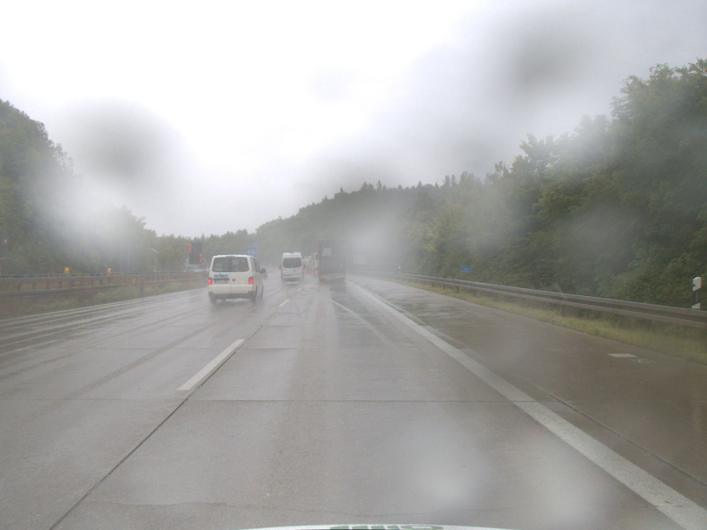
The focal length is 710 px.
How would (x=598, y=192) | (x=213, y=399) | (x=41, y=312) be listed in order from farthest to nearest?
(x=598, y=192) > (x=41, y=312) > (x=213, y=399)

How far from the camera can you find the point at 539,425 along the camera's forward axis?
23.3ft

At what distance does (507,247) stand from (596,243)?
8528 millimetres

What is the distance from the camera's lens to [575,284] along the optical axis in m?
30.8

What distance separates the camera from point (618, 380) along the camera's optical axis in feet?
33.1

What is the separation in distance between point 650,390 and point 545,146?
31212 mm

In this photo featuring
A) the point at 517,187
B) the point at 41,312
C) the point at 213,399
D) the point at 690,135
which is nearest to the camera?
the point at 213,399

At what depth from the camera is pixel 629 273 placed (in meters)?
24.2

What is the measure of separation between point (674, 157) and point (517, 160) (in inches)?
722

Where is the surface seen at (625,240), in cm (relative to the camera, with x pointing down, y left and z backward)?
(-88, -1038, -2734)

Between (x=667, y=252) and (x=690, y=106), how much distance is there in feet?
14.8

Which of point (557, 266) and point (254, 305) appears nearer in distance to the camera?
point (254, 305)

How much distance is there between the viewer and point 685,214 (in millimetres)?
22247

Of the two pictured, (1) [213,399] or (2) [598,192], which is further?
(2) [598,192]

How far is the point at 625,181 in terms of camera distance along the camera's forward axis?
26576 millimetres

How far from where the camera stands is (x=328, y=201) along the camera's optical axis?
66969 millimetres

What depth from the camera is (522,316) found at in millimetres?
21248

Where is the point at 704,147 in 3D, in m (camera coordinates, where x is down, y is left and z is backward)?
(-3.39, -10.61, -21.63)

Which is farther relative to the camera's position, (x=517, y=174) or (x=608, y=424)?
(x=517, y=174)

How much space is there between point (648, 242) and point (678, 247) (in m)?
1.93

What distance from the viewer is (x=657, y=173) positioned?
22952 millimetres

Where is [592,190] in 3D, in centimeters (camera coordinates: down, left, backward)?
(-289, -971, -2905)

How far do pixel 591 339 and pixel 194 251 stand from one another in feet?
181
